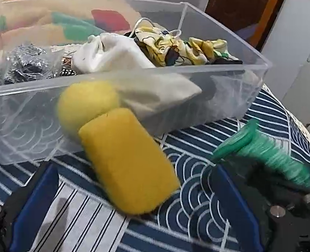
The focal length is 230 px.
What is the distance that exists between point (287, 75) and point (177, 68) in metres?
1.284

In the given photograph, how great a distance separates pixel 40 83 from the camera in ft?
0.341

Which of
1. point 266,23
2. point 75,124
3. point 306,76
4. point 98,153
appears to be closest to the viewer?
point 98,153

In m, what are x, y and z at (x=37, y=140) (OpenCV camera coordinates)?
(-0.077, 0.011, 0.135)

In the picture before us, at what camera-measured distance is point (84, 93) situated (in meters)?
0.122

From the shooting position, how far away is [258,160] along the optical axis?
0.466ft

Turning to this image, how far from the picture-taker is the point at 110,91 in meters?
0.131

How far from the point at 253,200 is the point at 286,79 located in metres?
1.337

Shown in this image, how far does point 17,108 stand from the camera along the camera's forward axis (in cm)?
10.7

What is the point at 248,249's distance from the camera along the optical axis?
0.070m

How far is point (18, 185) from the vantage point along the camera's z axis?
135 mm

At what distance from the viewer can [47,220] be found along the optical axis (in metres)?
0.128

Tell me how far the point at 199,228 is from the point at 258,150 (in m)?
0.070

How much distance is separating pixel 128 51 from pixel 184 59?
0.046 m

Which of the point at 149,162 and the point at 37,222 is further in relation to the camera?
the point at 149,162

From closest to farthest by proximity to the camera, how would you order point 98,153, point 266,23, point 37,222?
point 37,222 < point 98,153 < point 266,23

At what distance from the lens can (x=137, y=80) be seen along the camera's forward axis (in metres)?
0.134

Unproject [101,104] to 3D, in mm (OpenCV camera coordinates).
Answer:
(-33, -13, 136)

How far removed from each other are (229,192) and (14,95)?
11.5cm

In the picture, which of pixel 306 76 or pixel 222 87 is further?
pixel 306 76

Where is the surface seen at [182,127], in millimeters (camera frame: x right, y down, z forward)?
(25, 1, 211)

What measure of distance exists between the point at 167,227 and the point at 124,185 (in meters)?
0.052

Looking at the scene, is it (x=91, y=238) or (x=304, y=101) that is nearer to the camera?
(x=91, y=238)
